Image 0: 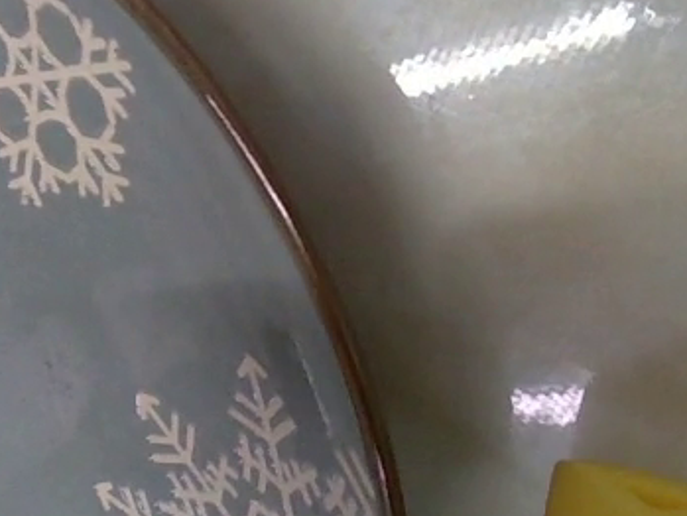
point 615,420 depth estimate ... 0.100 meters
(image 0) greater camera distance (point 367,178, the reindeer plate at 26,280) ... the reindeer plate at 26,280
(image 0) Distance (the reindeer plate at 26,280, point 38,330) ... 0.009 meters
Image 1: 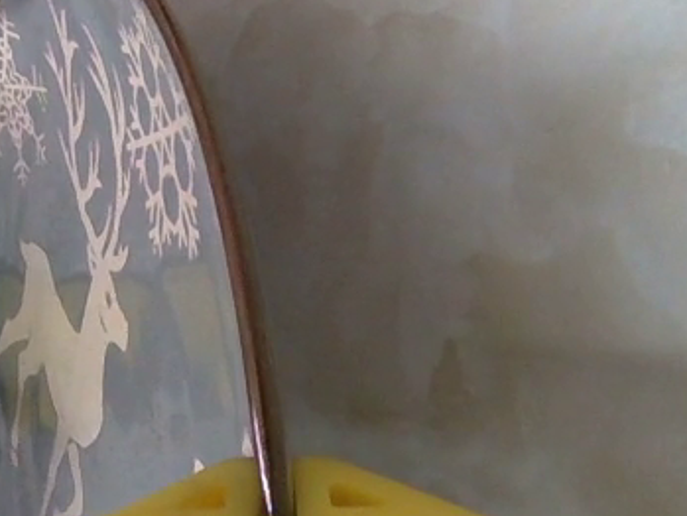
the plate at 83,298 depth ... 0.182 meters
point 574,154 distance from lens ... 0.130 meters
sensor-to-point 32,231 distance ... 0.201 meters
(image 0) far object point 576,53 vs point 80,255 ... point 80,255
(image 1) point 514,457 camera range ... 0.147 meters
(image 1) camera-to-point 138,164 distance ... 0.148 meters
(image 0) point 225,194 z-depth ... 0.095 meters
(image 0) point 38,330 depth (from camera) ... 0.129 meters
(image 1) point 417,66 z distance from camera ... 0.148 meters
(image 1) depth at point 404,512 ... 0.079 meters
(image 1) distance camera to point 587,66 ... 0.126 meters
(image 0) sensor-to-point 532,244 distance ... 0.098 meters
